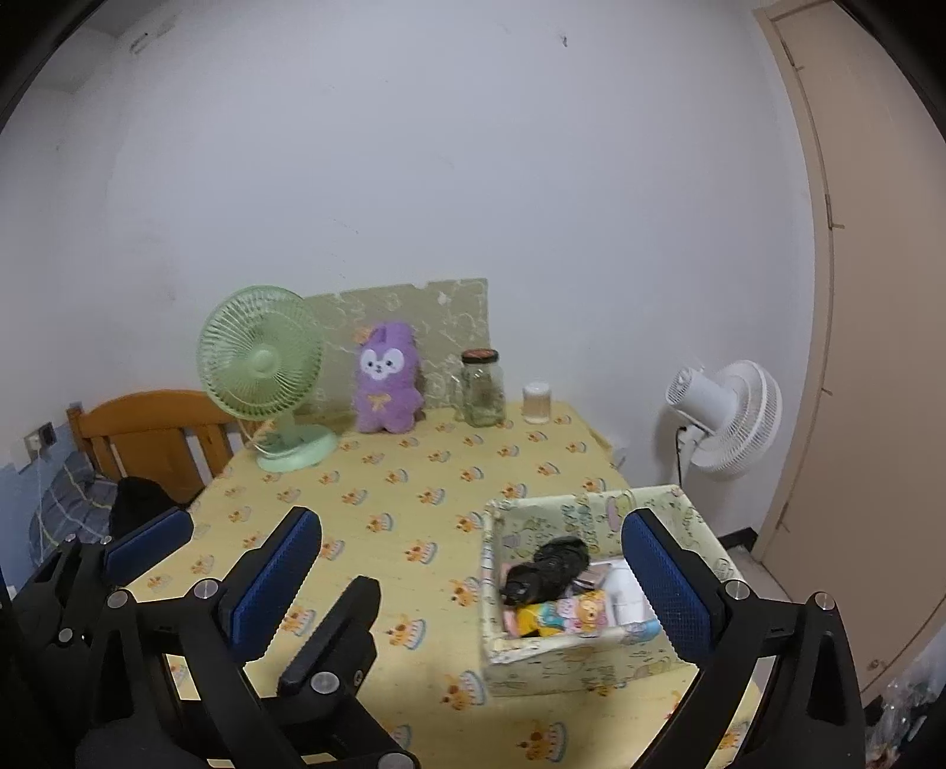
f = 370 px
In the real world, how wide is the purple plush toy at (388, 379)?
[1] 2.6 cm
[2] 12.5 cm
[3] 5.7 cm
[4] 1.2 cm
2
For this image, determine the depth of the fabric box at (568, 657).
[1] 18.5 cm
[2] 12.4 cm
1
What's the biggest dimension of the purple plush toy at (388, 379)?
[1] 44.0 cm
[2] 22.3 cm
2
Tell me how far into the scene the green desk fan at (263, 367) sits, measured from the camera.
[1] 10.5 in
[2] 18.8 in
2
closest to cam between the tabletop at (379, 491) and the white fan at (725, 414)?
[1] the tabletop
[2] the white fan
1
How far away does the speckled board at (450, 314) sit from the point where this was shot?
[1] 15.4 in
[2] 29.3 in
2
